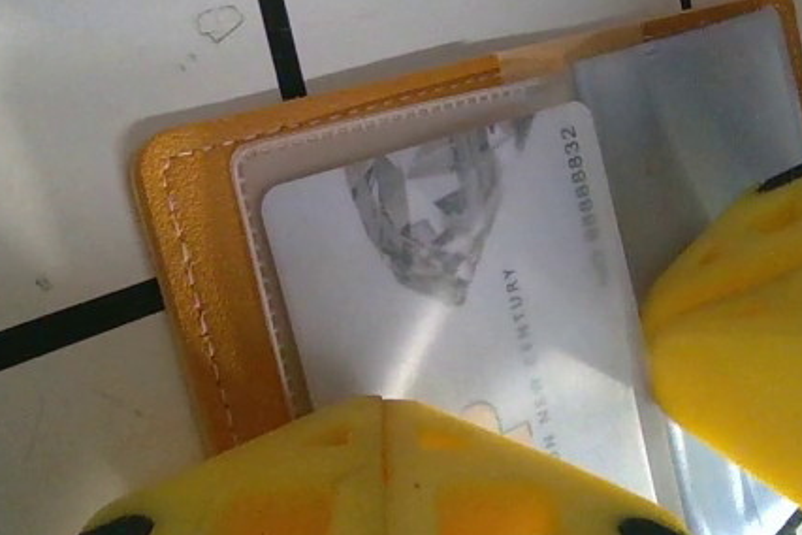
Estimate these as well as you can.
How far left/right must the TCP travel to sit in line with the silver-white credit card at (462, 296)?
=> right: 0.5 in
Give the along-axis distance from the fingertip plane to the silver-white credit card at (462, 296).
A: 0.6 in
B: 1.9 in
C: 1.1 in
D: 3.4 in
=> A
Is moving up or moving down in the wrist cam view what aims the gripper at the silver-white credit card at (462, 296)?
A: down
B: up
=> B
